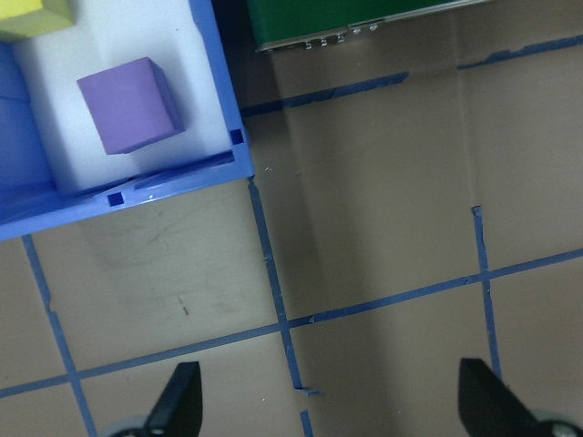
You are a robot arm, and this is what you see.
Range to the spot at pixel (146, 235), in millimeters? 450 mm
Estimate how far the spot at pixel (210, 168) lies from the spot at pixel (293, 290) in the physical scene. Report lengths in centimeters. 21.3 cm
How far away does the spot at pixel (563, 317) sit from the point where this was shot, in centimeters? 51.1 cm
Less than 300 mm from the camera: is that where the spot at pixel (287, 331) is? no
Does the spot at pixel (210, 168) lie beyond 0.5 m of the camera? no
